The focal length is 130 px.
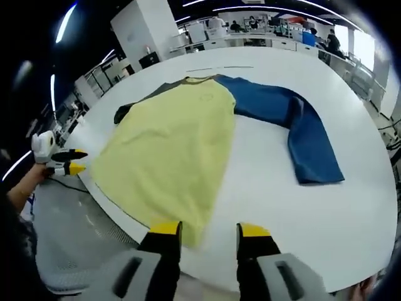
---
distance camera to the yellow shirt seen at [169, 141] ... 9 inches
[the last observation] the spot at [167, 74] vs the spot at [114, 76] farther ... The spot at [114, 76]
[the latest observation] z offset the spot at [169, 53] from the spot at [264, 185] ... 72 inches
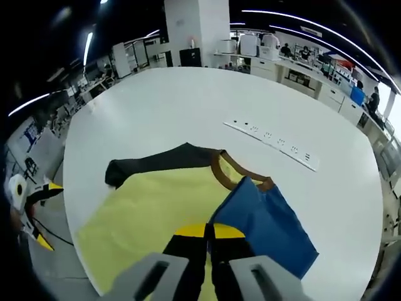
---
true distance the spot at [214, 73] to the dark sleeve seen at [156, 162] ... 30 inches
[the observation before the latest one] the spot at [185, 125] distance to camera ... 10 inches
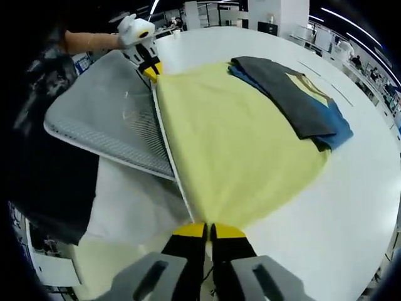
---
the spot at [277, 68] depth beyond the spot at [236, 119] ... 3 inches
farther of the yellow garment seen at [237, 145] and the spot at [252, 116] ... The spot at [252, 116]
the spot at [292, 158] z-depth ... 6 inches
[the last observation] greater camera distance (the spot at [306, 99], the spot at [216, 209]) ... The spot at [306, 99]
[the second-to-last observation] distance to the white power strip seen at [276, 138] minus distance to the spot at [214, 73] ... -17 inches
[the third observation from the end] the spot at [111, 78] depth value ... 152 inches
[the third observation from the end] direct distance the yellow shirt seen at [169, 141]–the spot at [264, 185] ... 7 inches
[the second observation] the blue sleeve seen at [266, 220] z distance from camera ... 8 inches
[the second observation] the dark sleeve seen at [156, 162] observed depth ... 12 inches
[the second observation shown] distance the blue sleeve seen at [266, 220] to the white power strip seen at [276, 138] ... 9 inches
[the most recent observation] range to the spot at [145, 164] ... 6 inches
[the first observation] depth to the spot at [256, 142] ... 7 inches
